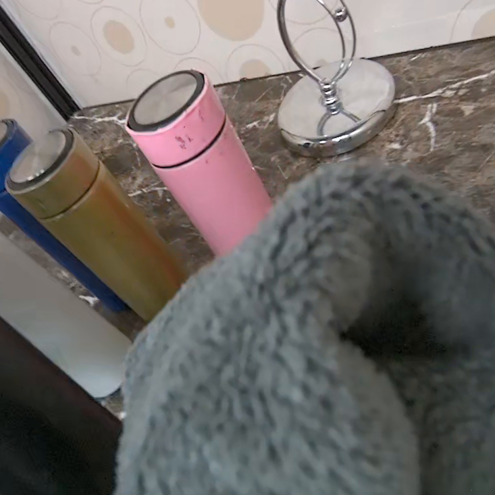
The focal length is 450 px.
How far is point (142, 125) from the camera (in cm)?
29.2
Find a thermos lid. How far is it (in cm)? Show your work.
Location: (57, 165)
Endpoints: (20, 203), (85, 143)
Apparent size = √((85 − 20)² + (203 − 143)²) = 88 px
Actual size ≈ 5.9 cm
Depth = focal length × actual size ÷ apparent size = 450 × 5.9 ÷ 88 = 30.2 cm
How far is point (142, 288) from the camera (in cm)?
39.9
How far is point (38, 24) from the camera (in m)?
0.814
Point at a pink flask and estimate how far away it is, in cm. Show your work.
Location: (178, 123)
Endpoints: (165, 184), (237, 136)
Apparent size = √((237 − 165)² + (184 − 136)²) = 87 px
Actual size ≈ 5.8 cm
Depth = focal length × actual size ÷ apparent size = 450 × 5.8 ÷ 87 = 30.0 cm
